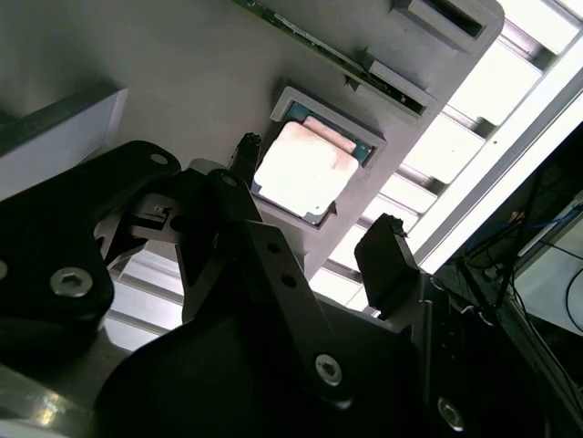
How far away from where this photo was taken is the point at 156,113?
0.604 feet

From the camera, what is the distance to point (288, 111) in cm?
17.1

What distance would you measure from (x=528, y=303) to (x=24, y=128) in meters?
1.47

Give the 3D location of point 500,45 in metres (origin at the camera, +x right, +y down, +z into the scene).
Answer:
(0.100, -0.082, 0.170)

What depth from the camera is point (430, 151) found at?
0.656 ft

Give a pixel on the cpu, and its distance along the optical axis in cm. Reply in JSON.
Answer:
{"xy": [306, 170], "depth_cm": 18.2}

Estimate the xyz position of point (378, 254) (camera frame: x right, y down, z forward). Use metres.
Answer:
(0.034, 0.014, 0.140)

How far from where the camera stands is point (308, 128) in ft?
0.57

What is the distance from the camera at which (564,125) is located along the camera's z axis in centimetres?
19.0

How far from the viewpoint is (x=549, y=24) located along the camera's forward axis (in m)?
0.17

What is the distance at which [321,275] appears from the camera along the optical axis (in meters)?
0.25

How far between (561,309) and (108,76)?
1543 mm

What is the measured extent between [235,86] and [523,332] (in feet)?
3.92

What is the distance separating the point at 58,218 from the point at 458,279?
1361mm

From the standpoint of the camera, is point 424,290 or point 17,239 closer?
point 17,239

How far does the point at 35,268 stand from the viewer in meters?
0.06

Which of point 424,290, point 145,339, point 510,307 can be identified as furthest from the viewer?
point 510,307

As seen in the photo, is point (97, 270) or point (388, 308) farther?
point (388, 308)
